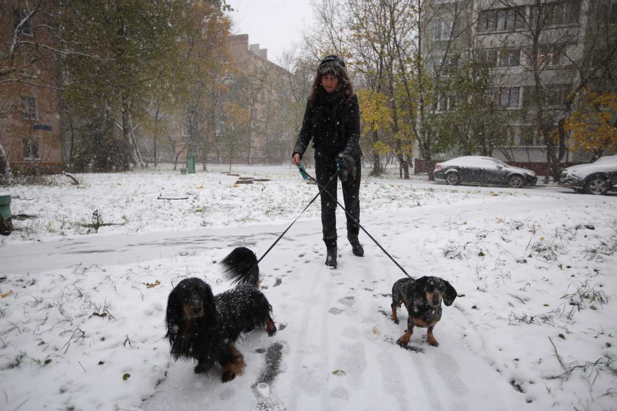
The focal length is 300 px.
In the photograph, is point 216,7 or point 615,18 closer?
point 615,18

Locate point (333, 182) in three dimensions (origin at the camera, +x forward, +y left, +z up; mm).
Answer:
(3436, -290, 267)

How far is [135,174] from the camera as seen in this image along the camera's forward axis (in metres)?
15.3

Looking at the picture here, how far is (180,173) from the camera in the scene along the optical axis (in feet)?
58.0

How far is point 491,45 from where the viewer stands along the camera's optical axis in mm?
18562

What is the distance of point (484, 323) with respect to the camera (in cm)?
216

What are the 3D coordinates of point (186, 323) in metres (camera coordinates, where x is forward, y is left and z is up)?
(1.59, 0.65, -0.62)

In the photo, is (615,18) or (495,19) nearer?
(615,18)

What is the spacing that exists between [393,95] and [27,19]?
16644mm

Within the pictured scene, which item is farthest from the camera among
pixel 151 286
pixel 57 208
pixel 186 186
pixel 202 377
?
pixel 186 186

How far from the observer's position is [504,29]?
19.9m

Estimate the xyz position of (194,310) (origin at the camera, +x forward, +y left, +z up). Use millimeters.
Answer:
(1512, 573, -530)

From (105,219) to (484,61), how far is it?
20.1 metres

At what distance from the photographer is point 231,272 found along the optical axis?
247cm

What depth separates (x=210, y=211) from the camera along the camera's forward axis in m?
6.65

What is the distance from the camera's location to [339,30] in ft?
59.0

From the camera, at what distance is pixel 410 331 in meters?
1.96

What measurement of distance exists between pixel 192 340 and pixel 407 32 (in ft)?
62.6

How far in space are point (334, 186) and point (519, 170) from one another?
14.3 meters

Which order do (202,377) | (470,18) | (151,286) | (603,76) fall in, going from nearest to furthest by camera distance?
(202,377) → (151,286) → (603,76) → (470,18)

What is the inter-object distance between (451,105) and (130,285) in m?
19.1

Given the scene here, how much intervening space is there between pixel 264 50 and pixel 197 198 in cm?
4761

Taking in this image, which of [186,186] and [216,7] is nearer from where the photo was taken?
[186,186]
